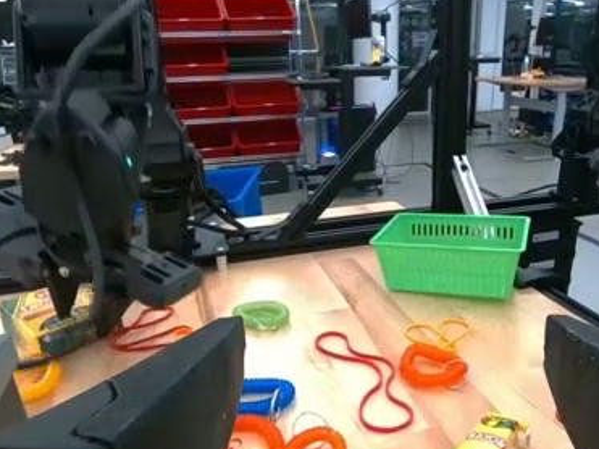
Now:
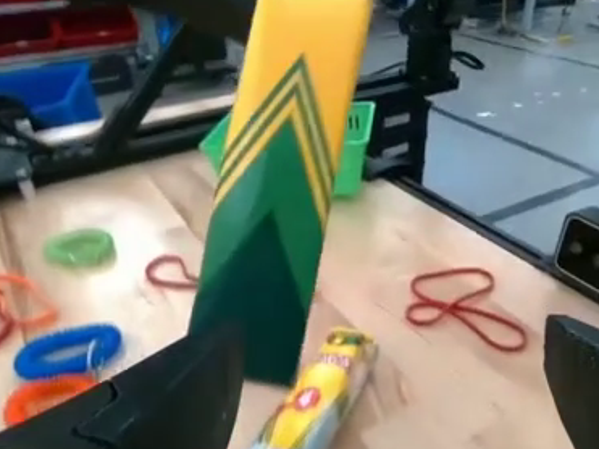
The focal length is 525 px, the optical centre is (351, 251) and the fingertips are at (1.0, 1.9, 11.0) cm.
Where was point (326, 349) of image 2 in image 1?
[481, 429]
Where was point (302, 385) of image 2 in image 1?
out of view
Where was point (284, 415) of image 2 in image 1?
out of view
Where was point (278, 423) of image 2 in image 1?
out of view
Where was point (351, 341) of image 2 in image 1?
[505, 425]
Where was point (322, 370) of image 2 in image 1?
[477, 446]
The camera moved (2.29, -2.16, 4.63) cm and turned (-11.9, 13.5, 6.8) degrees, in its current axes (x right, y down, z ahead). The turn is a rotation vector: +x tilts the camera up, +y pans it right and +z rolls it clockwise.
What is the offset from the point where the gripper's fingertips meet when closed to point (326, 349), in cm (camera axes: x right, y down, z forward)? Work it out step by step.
Match in image 1: (481, 429)
Lens distortion: small
With the camera's turn undone = (481, 429) rotated by (11.9, -13.5, -6.8) degrees = (364, 302)
Parallax in y = 302 − 349 = -47 px
Pixels from centre = 302 − 251 = 51 px
Depth = (focal length × move down − pixels from centre × move ahead) ÷ parallax = (525 × (-2.16) − 51 × 4.63) ÷ (-47) = (-1134 − 236.13) ÷ (-47) = -1370.13 ÷ (-47) = 29.2 cm
Right of the camera = (x − centre x) × depth ÷ focal length = (326 − 351) × 29.2 ÷ 525 = -1.4 cm
Down from the camera = (y − centre y) × depth ÷ focal length = (349 − 251) × 29.2 ÷ 525 = 5.5 cm
From the fingertips = (right, down, depth) − fingertips = (-1.4, 5.5, 29.2) − (1.0, 1.9, 11.0) = (-2.4, 3.6, 18.2) cm
Would the fingertips close on that exact spot? no
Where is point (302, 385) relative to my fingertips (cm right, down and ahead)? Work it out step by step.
Match in image 1: out of view, so can't triangulate
Depth ≈ 27.0 cm
Right of the camera = (x − centre x) × depth ÷ focal length = (302 − 351) × 27.0 ÷ 525 = -2.5 cm
Down from the camera = (y − centre y) × depth ÷ focal length = (385 − 251) × 27.0 ÷ 525 = 6.9 cm
From the fingertips = (right, down, depth) − fingertips = (-2.5, 6.9, 27.0) − (1.0, 1.9, 11.0) = (-3.5, 5.0, 16.0) cm
Would the fingertips close on that exact spot? no
